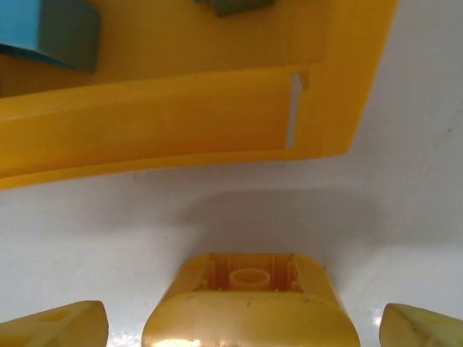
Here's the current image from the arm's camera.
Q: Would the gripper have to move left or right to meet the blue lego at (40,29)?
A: left
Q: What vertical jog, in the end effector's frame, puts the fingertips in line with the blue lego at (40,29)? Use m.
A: up by 0.074
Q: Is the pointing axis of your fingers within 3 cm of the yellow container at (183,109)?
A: no
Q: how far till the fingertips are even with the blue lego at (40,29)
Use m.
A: 0.020
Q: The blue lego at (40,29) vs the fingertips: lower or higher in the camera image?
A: higher
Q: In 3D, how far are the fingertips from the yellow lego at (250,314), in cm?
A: 0.4
